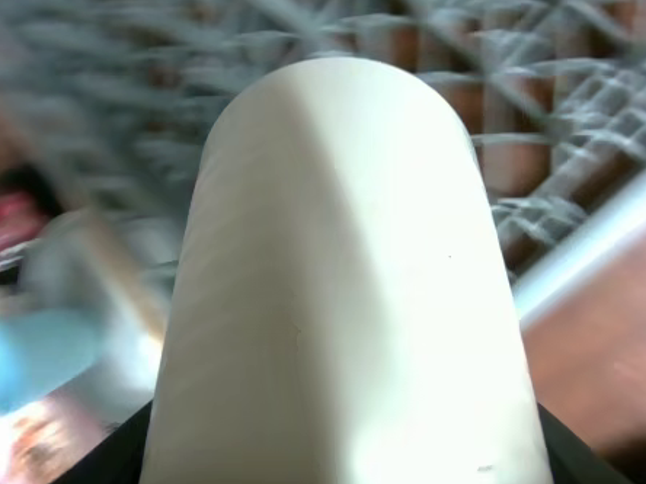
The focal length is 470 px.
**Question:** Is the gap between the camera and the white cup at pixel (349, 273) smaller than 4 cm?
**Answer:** No.

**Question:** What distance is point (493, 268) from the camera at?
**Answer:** About 8.0 cm.

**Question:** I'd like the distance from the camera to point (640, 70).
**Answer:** About 24.2 cm.

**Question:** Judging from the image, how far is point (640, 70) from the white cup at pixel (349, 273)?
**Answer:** About 25.7 cm.

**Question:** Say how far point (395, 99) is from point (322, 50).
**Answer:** About 24.3 cm.

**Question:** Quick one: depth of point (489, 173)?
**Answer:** About 28.3 cm.

